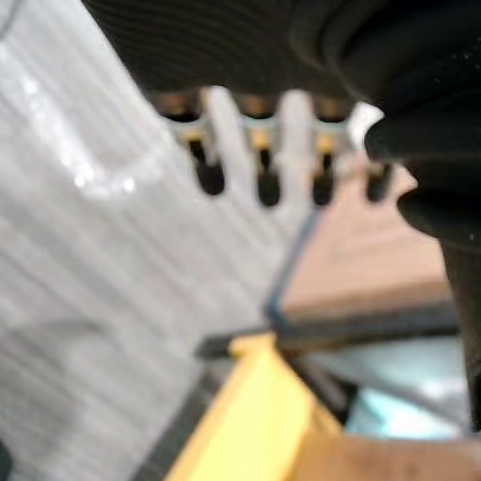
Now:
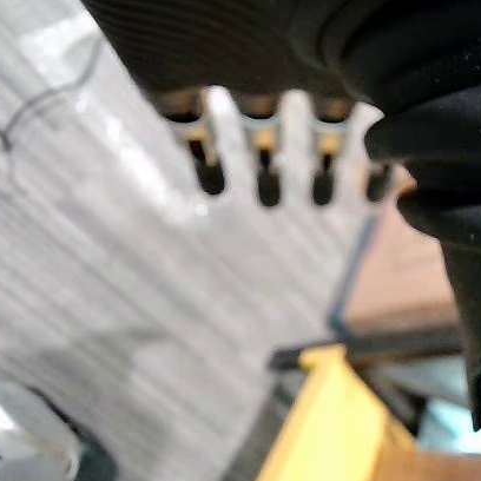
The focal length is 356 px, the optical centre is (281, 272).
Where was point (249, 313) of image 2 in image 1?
[179, 299]
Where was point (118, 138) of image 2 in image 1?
[34, 100]
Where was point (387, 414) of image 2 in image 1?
[314, 401]
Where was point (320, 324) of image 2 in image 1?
[256, 313]
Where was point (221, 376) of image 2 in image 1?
[143, 364]
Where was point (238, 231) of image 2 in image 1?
[171, 213]
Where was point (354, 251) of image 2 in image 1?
[294, 242]
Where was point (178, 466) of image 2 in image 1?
[88, 460]
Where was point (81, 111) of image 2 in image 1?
out of view
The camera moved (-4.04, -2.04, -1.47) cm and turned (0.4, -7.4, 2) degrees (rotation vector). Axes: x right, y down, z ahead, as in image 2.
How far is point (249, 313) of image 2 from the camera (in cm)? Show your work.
In image 1: (179, 299)
Lens distortion: small
Without the rotation = (179, 299) rotated by (-0.4, 7.4, -2) degrees = (228, 303)
Shift in x = 228 - 249 = -21 px
Pixels from centre = 228 - 281 = -53 px
Depth = (focal length * move right - pixels from centre * move ahead) / shift = (356 * (-4.04) - (-53) * (-1.47)) / (-21) = (-1438.24 - 77.91) / (-21) = -1516.15 / (-21) = 72.2 cm
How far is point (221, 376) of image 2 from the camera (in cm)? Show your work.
In image 1: (143, 364)
Lens distortion: small
Without the rotation = (143, 364) rotated by (-0.4, 7.4, -2) degrees = (197, 367)
Shift in x = 197 - 221 = -24 px
Pixels from centre = 197 - 281 = -84 px
Depth = (focal length * move right - pixels from centre * move ahead) / shift = (356 * (-4.04) - (-84) * (-1.47)) / (-24) = (-1438.24 - 123.48) / (-24) = -1561.72 / (-24) = 65.1 cm
